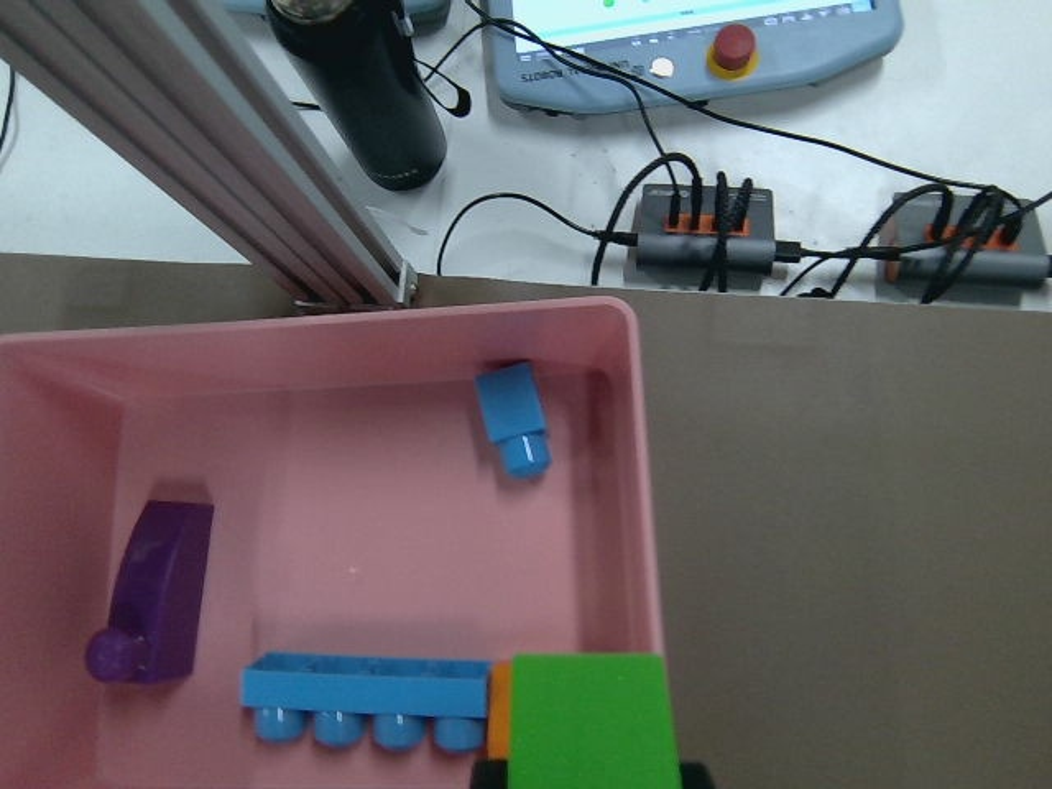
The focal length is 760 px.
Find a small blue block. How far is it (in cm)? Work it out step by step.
Location: (510, 398)
Edge pixels: (501, 369), (528, 478)
Size in the image = sqrt((528 - 501)**2 + (478 - 369)**2) = 112 px
True size ~ 6.1 cm
Distance = focal length * true size / size in the image = 760 * 6.1 / 112 = 41.4 cm
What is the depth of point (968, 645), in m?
0.388
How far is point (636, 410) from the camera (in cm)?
33.2
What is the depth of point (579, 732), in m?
0.149
